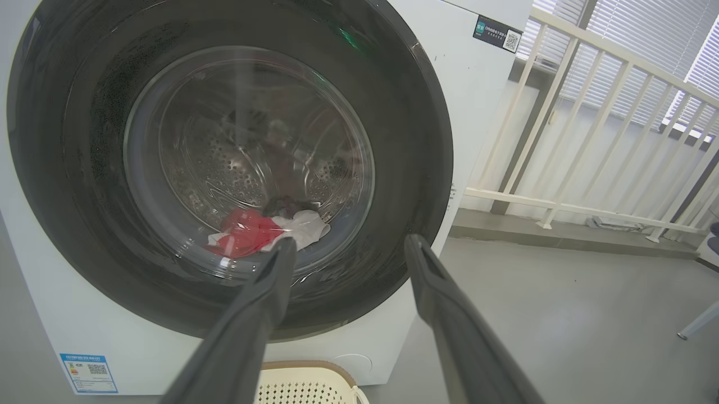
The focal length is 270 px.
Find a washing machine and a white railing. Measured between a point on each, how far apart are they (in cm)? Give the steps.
Washing machine: pixel (200, 113), depth ≈ 33.7 cm
White railing: pixel (647, 212), depth ≈ 190.7 cm
Offset across the image ≈ 231.3 cm
Depth offset = 190.7 − 33.7 = 157.0 cm
Distance = √(offset across the image² + depth offset²) = √(231.3² + 157.0²) = 279.6 cm
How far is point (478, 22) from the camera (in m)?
0.31
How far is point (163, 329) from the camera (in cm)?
41.4
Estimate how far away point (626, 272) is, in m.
1.51
